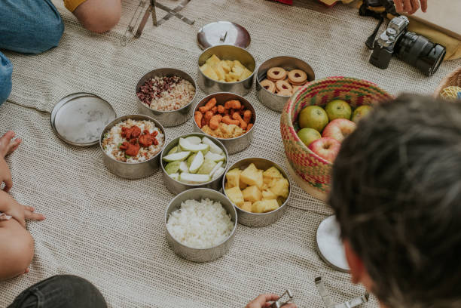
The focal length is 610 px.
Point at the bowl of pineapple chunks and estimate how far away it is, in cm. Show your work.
Pixel: (257, 191)
Opposite edges: (239, 161), (275, 221)
Size in pixels = sqrt((275 - 239)^2 + (221 - 161)^2) = 70 px
Physical size: about 13.6 cm
Distance = focal length * physical size / size in pixels = 610 * 13.6 / 70 = 118.5 cm
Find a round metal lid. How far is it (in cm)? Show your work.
Pixel: (81, 118)
Opposite edges: (51, 126), (113, 109)
Size in pixels = sqrt((113 - 51)^2 + (126 - 109)^2) = 64 px
Physical size: about 13.9 cm
Distance = focal length * physical size / size in pixels = 610 * 13.9 / 64 = 132.5 cm
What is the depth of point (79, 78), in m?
1.41
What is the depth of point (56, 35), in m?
1.45
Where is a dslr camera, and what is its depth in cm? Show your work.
Pixel: (407, 47)
Opposite edges: (376, 39), (443, 59)
Size in pixels = sqrt((443 - 376)^2 + (59 - 39)^2) = 70 px
Physical size: about 16.2 cm
Distance = focal length * physical size / size in pixels = 610 * 16.2 / 70 = 141.2 cm
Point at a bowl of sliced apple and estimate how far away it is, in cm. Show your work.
Pixel: (193, 162)
Opposite edges: (162, 170), (228, 155)
Size in pixels = sqrt((228 - 162)^2 + (170 - 155)^2) = 68 px
Physical size: about 13.6 cm
Distance = focal length * physical size / size in pixels = 610 * 13.6 / 68 = 122.0 cm
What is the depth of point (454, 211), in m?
0.68
